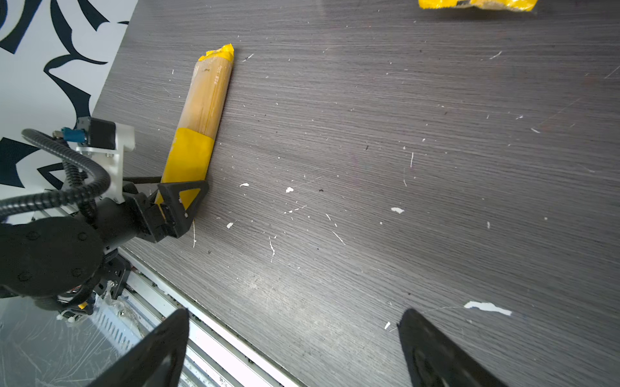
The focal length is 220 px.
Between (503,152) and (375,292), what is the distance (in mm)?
188

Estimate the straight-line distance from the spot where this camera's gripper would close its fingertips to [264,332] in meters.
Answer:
0.22

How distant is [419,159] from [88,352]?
594 millimetres

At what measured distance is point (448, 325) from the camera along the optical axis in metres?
0.21

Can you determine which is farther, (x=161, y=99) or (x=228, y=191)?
(x=161, y=99)

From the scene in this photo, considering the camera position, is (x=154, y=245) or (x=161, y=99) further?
(x=161, y=99)

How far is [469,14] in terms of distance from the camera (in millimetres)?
255

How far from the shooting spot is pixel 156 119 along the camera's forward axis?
441 mm

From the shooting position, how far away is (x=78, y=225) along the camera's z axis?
7.57 inches

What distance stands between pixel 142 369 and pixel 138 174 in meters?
0.46

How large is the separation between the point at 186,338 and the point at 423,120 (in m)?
0.29

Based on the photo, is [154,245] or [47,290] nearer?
[47,290]

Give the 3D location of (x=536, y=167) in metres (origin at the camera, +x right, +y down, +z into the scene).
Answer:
(0.229, -0.026, 0.207)

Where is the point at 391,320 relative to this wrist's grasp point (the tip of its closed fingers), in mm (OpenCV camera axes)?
(101, 71, 132)

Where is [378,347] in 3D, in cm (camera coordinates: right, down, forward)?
(8.6, 14.9, 22.6)

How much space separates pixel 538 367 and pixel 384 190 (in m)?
0.19

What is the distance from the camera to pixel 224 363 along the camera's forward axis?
0.28 m

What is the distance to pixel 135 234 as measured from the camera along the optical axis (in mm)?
286

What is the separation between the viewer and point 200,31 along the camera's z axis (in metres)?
0.44

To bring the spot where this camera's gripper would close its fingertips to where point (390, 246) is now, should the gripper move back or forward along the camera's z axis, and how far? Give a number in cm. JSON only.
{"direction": "forward", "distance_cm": 14.6}

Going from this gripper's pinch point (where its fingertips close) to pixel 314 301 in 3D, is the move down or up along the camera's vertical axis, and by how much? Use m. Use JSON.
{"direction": "down", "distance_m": 0.068}

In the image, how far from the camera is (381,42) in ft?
0.95

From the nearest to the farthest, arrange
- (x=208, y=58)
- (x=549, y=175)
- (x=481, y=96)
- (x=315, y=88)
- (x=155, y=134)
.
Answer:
(x=549, y=175)
(x=481, y=96)
(x=315, y=88)
(x=208, y=58)
(x=155, y=134)

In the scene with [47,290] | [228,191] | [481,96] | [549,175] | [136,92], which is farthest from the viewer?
[136,92]

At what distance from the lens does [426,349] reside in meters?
0.08

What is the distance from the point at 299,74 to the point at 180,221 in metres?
0.26

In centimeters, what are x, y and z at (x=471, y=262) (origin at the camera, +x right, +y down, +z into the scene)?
(17.1, 6.1, 21.1)
